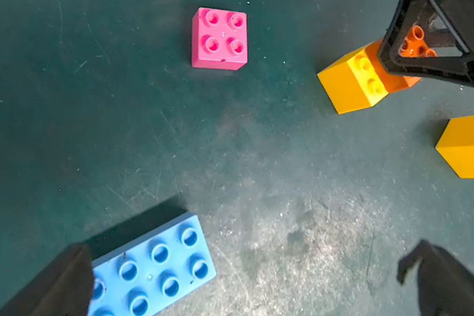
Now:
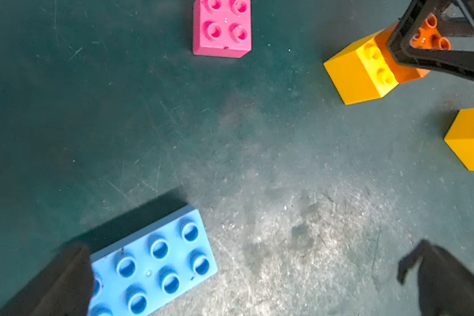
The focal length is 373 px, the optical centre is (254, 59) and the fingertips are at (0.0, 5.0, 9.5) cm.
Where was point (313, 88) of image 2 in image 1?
[307, 98]
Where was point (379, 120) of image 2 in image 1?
[371, 129]
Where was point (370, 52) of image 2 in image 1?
[361, 63]
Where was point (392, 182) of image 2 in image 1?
[385, 189]
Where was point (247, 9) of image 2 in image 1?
[243, 23]
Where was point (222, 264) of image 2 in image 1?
[221, 270]
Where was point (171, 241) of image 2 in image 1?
[171, 246]
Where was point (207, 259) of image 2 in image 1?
[206, 263]
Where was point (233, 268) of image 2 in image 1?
[231, 274]
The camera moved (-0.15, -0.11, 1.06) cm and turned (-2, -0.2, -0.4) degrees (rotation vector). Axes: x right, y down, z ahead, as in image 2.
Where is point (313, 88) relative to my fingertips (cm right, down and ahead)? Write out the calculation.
Same point in image 1: (307, 98)
Lens distortion: small
With the camera's turn undone = (307, 98) rotated by (2, 0.2, 0.4) degrees = (308, 85)
Parallax in x = 308 - 313 = -5 px, too small to triangulate
Depth by eye ~ 24.9 cm
Right of the camera = (x - centre x) * depth / focal length = (313 - 254) * 24.9 / 373 = 3.9 cm
Down from the camera = (y - centre y) * depth / focal length = (88 - 59) * 24.9 / 373 = 1.9 cm
Offset = (right, down, depth) - fingertips = (3.9, 1.9, 24.9) - (0.0, 5.0, 9.5) = (3.9, -3.1, 15.4) cm
If I closed now, would that point be between the fingertips? no
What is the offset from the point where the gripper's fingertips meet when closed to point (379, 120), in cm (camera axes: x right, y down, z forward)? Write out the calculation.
Same point in image 1: (371, 129)
Lens distortion: small
With the camera's turn undone = (371, 129) rotated by (2, 0.2, 0.4) degrees = (371, 116)
Parallax in x = 371 - 379 = -8 px, too small to triangulate
Depth by eye ~ 26.3 cm
Right of the camera ~ 8.8 cm
Down from the camera ~ 4.0 cm
Offset = (right, down, depth) - fingertips = (8.8, 4.0, 26.3) - (0.0, 5.0, 9.5) = (8.8, -1.0, 16.8) cm
If I closed now, would that point be between the fingertips? no
